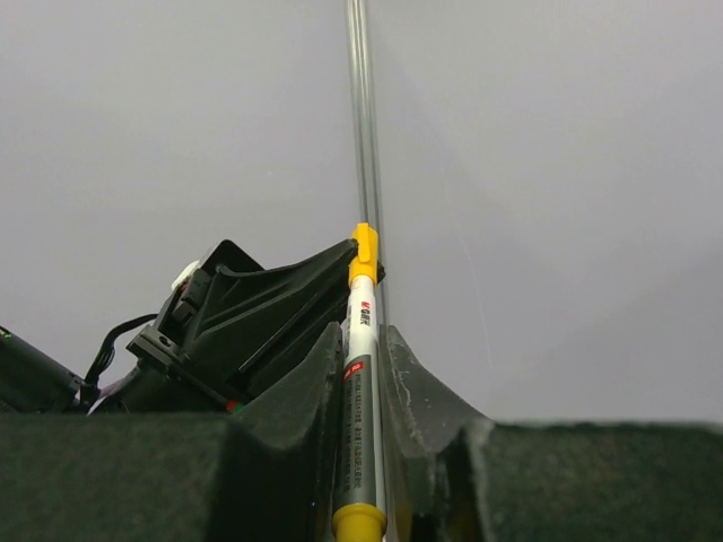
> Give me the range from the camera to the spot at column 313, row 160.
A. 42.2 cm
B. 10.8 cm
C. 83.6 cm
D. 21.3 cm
C. 83.6 cm
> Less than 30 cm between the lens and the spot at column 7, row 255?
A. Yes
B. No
B. No
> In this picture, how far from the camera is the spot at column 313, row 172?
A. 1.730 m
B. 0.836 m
B. 0.836 m
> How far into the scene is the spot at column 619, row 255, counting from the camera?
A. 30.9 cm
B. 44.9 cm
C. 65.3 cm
C. 65.3 cm
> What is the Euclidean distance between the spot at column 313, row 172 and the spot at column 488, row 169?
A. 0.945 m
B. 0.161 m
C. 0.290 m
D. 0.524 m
C. 0.290 m
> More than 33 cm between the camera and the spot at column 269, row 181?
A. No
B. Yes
B. Yes
